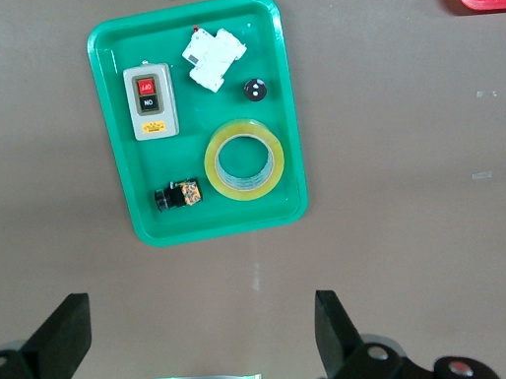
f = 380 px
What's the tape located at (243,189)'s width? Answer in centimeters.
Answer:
About 10.9cm across.
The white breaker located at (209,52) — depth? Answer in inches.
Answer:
About 20.0in.
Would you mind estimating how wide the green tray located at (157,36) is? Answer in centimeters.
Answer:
Around 26.2cm across.
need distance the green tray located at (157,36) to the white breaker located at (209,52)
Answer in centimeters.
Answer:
Around 8.5cm.
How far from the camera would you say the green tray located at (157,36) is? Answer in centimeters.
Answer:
I'd say 53.6cm.
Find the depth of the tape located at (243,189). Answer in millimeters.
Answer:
I'd estimate 545mm.
